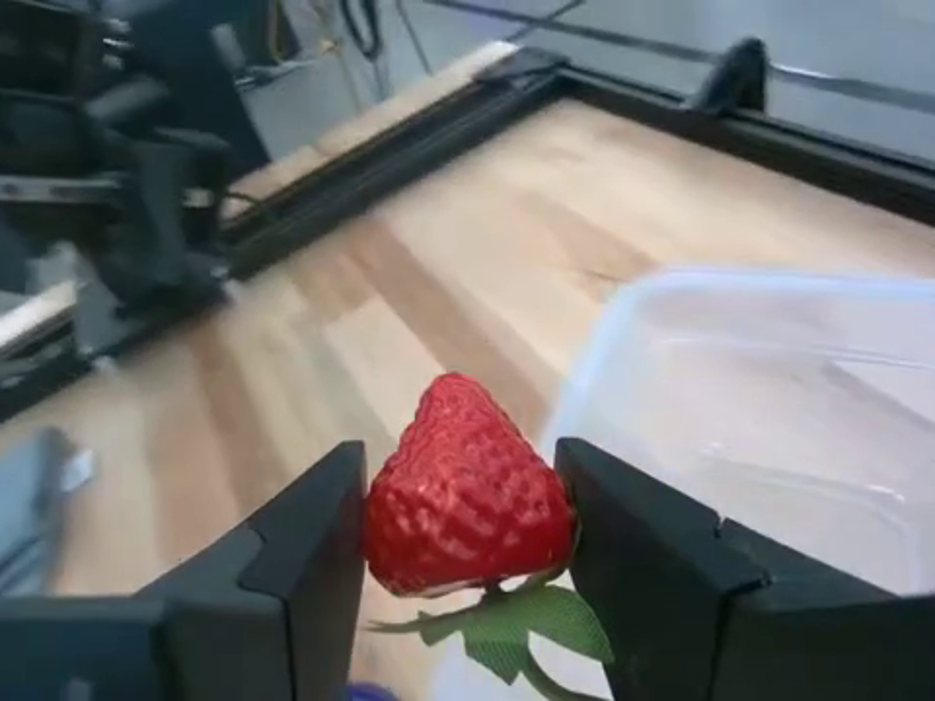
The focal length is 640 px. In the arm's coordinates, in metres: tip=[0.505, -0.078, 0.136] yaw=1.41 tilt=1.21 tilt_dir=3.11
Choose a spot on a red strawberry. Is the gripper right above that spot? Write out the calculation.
Red strawberry: pixel (462, 485)
Where the gripper would land: (463, 462)
Offset right in the image ≈ 0.001 m
Offset up in the image ≈ -0.013 m
Image right, in the arm's axes = (cos(yaw), sin(yaw)) = (cos(1.41), sin(1.41)) = (0.160, 0.987)
Image up, in the arm's axes = (-sin(yaw), cos(yaw)) = (-0.987, 0.160)
Move = offset right × image right + offset up × image up = 0.001 × (0.160, 0.987) + (-0.013) × (-0.987, 0.160) = (0.013, -0.001) m
Target = tip + move = (0.505, -0.078) + (0.013, -0.001) = (0.518, -0.079) m
Distance to move = √(0.013² + (-0.001)²) = 0.013 m
Lined up (within 0.02 m)? 0.013 < 0.02, so yes
